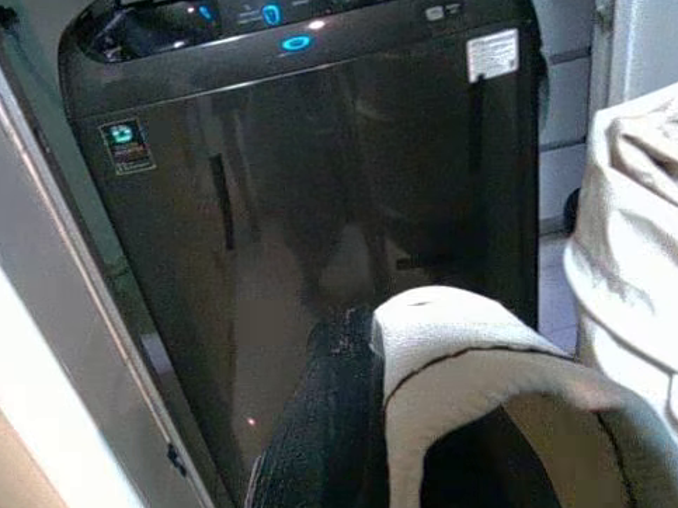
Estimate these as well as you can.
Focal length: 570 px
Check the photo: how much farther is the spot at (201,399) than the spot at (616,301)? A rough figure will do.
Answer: Along the optical axis, the spot at (201,399) is offset behind the spot at (616,301) by 41 cm.
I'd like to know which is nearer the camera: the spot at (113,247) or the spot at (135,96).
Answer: Looking at the spot at (113,247) and the spot at (135,96), the camera sits closer to the spot at (135,96).
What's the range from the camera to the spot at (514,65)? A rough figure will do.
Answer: Along the camera's viewing axis, the spot at (514,65) is 64 cm out.
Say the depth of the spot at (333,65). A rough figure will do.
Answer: From the viewpoint of this photo, the spot at (333,65) is 60 cm away.
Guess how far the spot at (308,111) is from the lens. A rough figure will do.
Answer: The spot at (308,111) sits 62 cm from the camera.
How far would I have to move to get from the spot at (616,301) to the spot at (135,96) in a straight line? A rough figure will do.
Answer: The segment joining the spot at (616,301) and the spot at (135,96) has a length of 49 cm.
